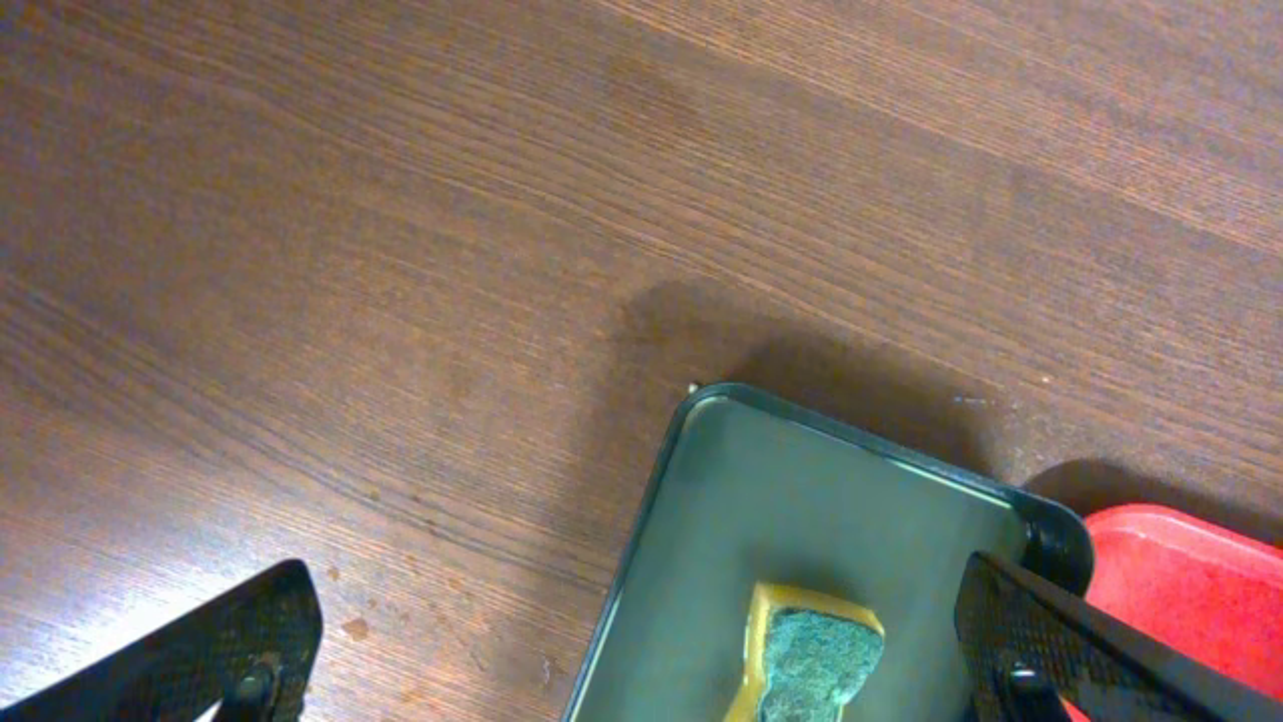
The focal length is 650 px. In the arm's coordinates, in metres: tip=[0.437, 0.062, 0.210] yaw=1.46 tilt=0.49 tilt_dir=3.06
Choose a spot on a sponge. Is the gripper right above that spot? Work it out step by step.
Sponge: pixel (812, 634)
Going straight down, the gripper lands at: (647, 449)
Gap right in the picture ≈ 0.073 m
Gap up in the picture ≈ -0.076 m
Picture right, in the arm's axes = (cos(yaw), sin(yaw)) = (cos(1.46), sin(1.46)) = (0.111, 0.994)
Picture up, in the arm's axes = (-sin(yaw), cos(yaw)) = (-0.994, 0.111)
Move = gap right · picture right + gap up · picture up = 0.073 · (0.111, 0.994) + (-0.076) · (-0.994, 0.111) = (0.084, 0.064) m
Goal = tip + move = (0.437, 0.062) + (0.084, 0.064) = (0.521, 0.126) m
Distance to move = √(0.084² + 0.064²) = 0.106 m
Lined up (within 0.02 m)? 0.106 ≥ 0.02, so no
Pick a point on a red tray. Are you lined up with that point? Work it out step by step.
Red tray: pixel (1187, 580)
Going straight down, the gripper lands at: (647, 449)
Gap right in the picture ≈ 0.260 m
Gap up in the picture ≈ -0.060 m
Picture right, in the arm's axes = (cos(yaw), sin(yaw)) = (cos(1.46), sin(1.46)) = (0.111, 0.994)
Picture up, in the arm's axes = (-sin(yaw), cos(yaw)) = (-0.994, 0.111)
Move = gap right · picture right + gap up · picture up = 0.260 · (0.111, 0.994) + (-0.060) · (-0.994, 0.111) = (0.088, 0.252) m
Goal = tip + move = (0.437, 0.062) + (0.088, 0.252) = (0.525, 0.314) m
Distance to move = √(0.088² + 0.252²) = 0.267 m
Lined up (within 0.02 m)? 0.267 ≥ 0.02, so no
